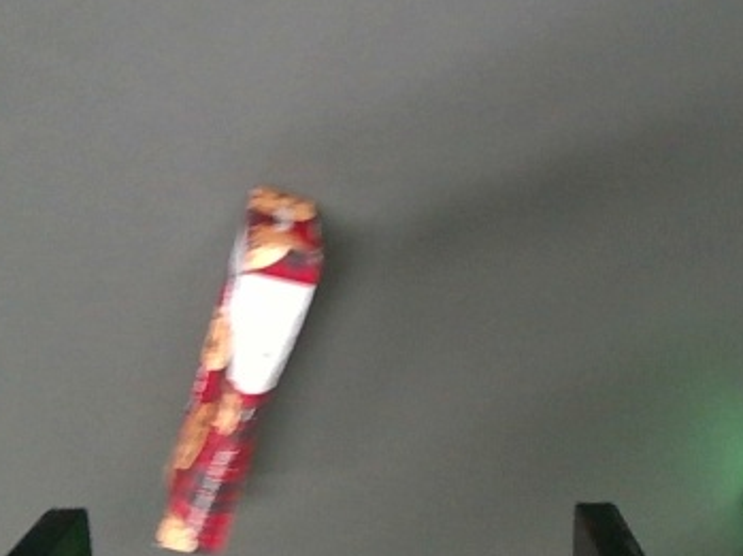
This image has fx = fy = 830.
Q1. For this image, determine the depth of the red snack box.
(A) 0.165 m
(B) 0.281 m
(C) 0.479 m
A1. C

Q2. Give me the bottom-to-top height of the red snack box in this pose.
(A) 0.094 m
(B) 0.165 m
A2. A

